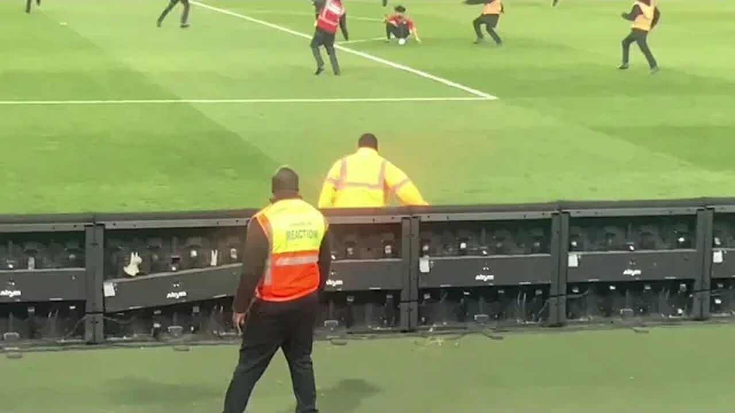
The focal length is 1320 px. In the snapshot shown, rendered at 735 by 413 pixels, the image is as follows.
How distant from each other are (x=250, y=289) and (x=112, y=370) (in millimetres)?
2751

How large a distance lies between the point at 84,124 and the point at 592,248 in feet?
42.6

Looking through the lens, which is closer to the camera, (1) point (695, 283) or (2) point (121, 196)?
(1) point (695, 283)

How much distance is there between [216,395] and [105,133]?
12835mm

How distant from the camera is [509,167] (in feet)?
66.5

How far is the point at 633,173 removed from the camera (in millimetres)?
20016

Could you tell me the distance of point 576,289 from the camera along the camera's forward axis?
12711 millimetres

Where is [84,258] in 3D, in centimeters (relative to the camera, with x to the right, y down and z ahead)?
(-247, 45, 1156)

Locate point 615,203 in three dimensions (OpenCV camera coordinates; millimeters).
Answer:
(2371, -25, 12648)

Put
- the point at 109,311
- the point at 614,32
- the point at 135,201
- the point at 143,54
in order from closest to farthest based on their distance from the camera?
1. the point at 109,311
2. the point at 135,201
3. the point at 143,54
4. the point at 614,32

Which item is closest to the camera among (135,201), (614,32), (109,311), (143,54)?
(109,311)

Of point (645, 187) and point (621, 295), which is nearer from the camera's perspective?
point (621, 295)

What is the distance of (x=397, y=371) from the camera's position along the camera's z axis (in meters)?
11.1

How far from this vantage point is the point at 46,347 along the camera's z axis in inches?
452

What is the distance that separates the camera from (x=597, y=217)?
41.5 ft

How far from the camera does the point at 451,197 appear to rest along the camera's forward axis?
18.1m

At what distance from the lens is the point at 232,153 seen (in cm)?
2080

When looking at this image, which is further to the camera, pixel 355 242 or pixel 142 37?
pixel 142 37

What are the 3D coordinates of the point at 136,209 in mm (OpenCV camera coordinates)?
(-2923, 40, 16750)

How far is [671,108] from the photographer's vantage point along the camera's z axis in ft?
86.8

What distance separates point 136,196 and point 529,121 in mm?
9392

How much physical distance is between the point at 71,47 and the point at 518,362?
26.4 meters

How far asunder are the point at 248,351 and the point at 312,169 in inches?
430
